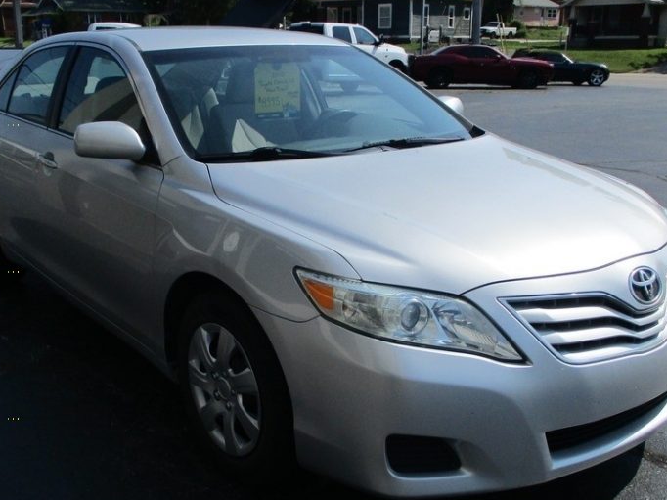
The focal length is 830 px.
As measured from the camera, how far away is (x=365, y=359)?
2512 mm

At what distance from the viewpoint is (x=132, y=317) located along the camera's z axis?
3.65 meters

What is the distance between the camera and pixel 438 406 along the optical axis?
98.2 inches

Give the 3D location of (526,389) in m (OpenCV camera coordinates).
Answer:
(0.58, 0.42, 2.52)

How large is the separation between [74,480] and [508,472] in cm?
168

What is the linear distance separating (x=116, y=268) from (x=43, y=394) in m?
0.79

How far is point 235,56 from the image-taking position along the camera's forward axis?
13.3 feet

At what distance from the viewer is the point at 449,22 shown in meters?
61.3

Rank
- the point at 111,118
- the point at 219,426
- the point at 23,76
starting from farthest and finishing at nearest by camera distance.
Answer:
the point at 23,76 > the point at 111,118 > the point at 219,426

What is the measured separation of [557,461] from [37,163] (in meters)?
3.11

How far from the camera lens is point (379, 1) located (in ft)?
196

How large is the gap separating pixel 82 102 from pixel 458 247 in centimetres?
238

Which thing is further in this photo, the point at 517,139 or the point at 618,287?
the point at 517,139

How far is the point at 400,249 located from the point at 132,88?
174 cm

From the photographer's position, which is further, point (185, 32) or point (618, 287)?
point (185, 32)

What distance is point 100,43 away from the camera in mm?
4210

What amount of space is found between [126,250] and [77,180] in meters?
0.63

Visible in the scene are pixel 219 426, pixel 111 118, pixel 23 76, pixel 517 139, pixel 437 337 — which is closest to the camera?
pixel 437 337

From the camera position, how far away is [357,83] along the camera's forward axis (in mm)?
4459

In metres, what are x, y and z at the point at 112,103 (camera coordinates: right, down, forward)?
(-1.06, -0.70, 3.94)

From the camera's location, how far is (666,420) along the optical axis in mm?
2991

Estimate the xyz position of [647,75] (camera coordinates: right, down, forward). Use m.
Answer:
(14.08, -7.79, 38.53)
